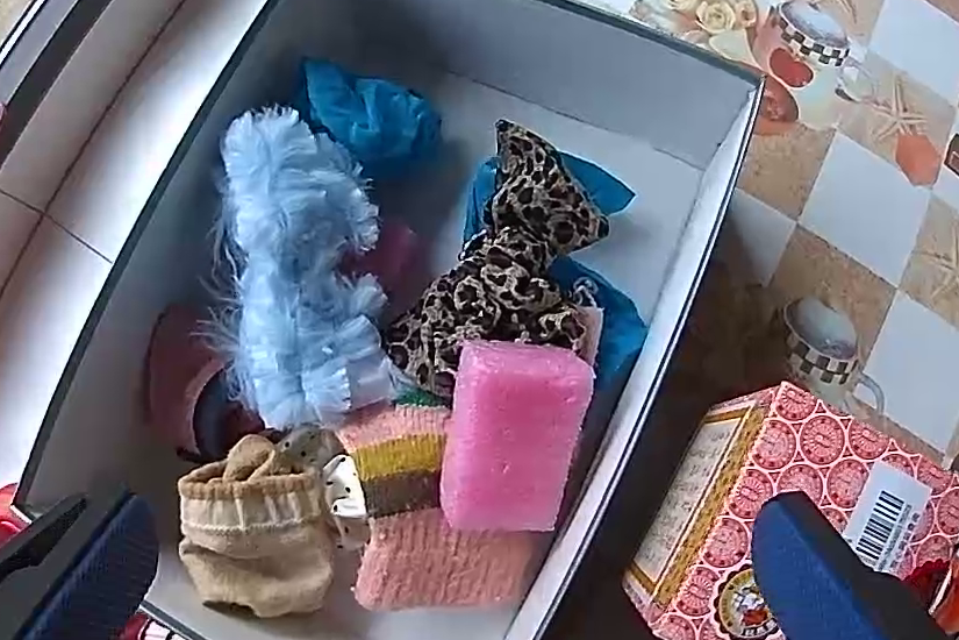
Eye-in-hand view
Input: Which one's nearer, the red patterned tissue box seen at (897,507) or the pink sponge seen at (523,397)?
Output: the red patterned tissue box
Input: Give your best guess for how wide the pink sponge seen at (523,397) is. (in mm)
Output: about 46 millimeters
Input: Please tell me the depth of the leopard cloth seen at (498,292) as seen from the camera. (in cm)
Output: about 26.2 centimeters
